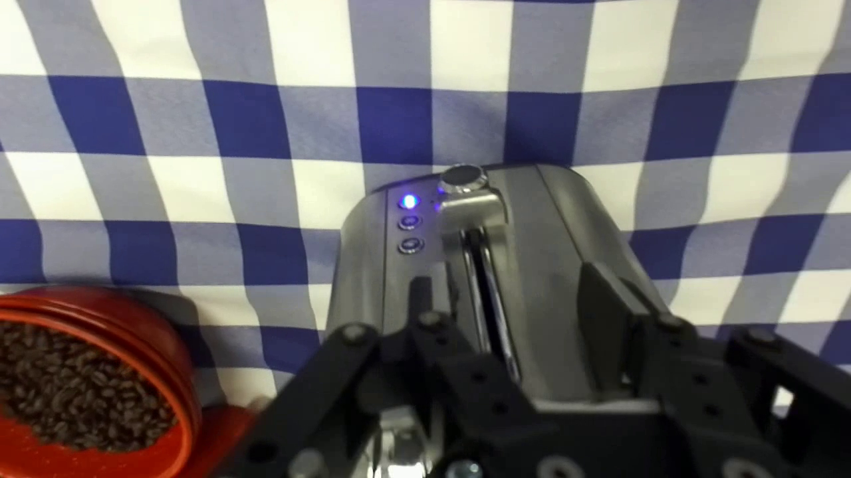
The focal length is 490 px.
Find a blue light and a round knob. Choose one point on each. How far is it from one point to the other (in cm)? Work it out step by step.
Blue light: at (409, 201), depth ≈ 24.8 cm
Round knob: at (462, 178), depth ≈ 23.2 cm
Difference in the image plane ≈ 2.8 cm
Depth difference = 24.8 − 23.2 = 1.6 cm
Distance = √(difference in the image plane² + depth difference²) = √(2.8² + 1.6²) = 3.2 cm
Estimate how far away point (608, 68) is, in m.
0.253
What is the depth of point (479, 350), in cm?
16.2
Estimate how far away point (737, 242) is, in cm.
30.5
